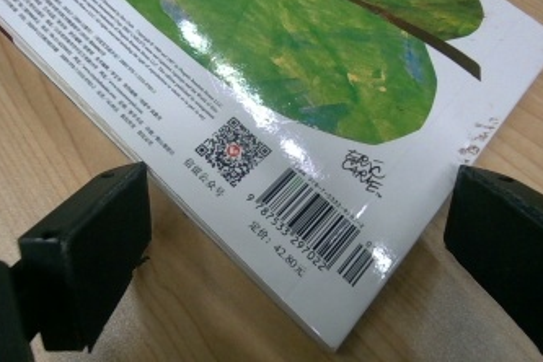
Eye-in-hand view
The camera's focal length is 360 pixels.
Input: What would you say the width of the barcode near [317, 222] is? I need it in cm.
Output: 1.1
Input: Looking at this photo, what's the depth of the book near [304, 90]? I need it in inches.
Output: 3.9
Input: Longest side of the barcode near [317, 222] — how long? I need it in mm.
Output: 23
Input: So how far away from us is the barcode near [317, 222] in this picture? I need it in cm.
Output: 8.6
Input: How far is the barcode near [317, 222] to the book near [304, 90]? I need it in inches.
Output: 1.4
